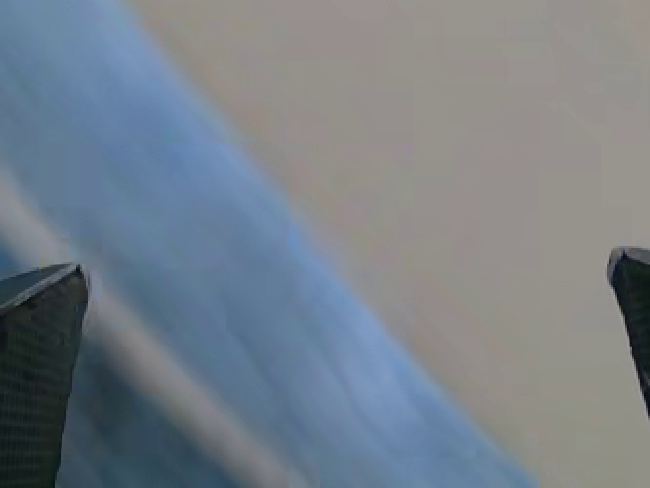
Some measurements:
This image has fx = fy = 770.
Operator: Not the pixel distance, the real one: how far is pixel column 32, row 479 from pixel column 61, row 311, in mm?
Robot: About 21 mm
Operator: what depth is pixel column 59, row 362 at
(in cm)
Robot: About 9.3 cm
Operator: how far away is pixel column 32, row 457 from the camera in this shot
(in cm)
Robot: About 8.3 cm
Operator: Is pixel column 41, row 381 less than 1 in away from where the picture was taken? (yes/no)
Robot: No
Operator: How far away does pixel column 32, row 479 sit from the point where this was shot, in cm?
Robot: About 8.3 cm
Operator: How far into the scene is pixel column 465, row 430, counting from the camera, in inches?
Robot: About 6.6 in
